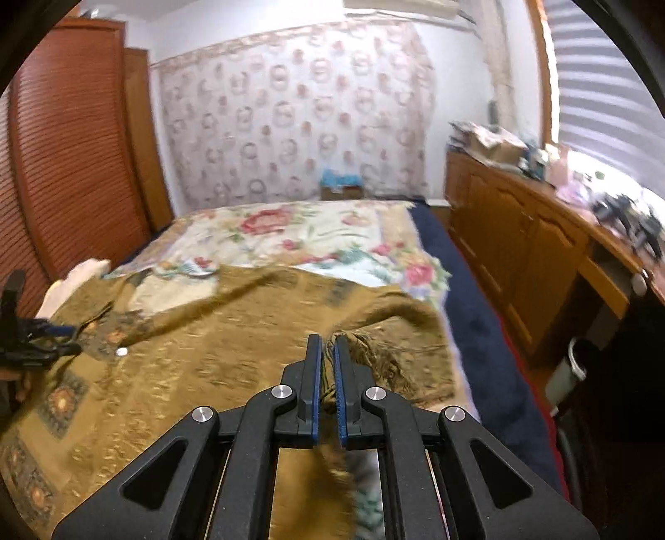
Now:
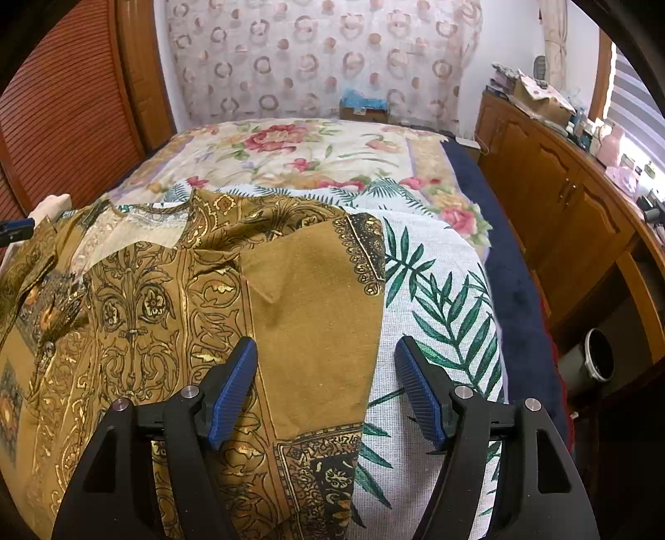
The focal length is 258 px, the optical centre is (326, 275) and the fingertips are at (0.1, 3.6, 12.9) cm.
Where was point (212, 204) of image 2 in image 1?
[231, 273]
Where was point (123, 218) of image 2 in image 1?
[168, 280]
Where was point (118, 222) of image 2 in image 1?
[164, 282]
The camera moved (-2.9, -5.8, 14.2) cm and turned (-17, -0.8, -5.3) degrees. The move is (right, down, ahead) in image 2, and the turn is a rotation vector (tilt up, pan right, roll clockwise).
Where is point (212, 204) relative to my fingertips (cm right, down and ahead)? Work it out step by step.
Same point in image 1: (231, 273)
Lens distortion: too large to triangulate
Depth by eye ~ 17.8 cm
Right of the camera ~ -8.7 cm
Down from the camera ~ -5.4 cm
From the fingertips = (right, down, depth) - fingertips = (-8.7, -5.4, 17.8) - (0.1, 3.6, 12.9) = (-8.8, -9.0, 4.9) cm
Would closing now pinch that exact spot? no
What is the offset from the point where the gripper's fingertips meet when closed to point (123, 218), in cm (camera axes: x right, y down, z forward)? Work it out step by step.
Same point in image 1: (168, 280)
Lens distortion: too large to triangulate
Depth by eye ~ 19.3 cm
Right of the camera ~ -20.3 cm
Down from the camera ~ -5.8 cm
From the fingertips = (right, down, depth) - fingertips = (-20.3, -5.8, 19.3) - (0.1, 3.6, 12.9) = (-20.4, -9.4, 6.4) cm
Would closing now pinch that exact spot? no
